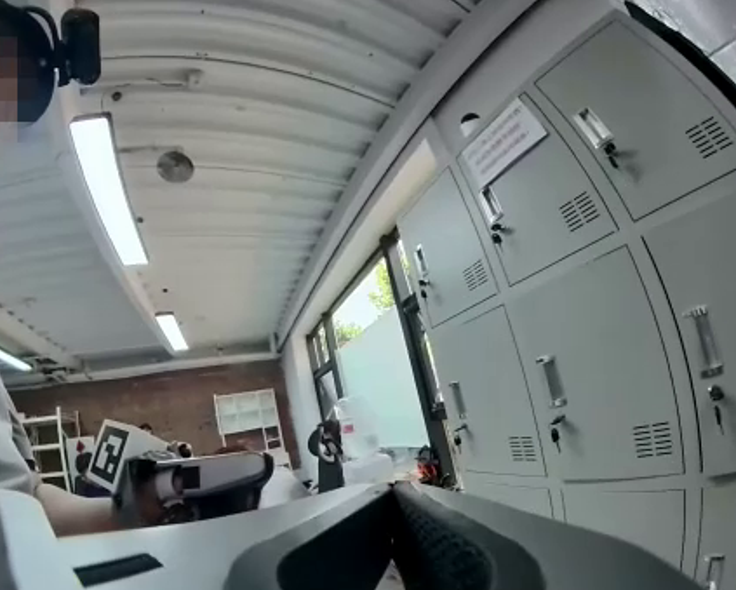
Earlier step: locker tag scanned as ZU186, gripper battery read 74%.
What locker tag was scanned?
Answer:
The scanned locker tag was ZU186.
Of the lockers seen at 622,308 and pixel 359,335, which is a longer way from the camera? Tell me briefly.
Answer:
Pixel 359,335, by depth.
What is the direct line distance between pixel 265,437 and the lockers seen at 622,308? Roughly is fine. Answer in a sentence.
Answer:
I'd say 16 feet.
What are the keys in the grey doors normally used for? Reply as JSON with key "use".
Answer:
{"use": "locking and unlocking the doors"}
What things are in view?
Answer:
In view are grey lockers with keys, ceiling lights, a window, a brick wall, white shelves, a black-and-white square marker and the gripper.
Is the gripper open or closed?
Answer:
The gripper looks closed, with its finger tips meeting.
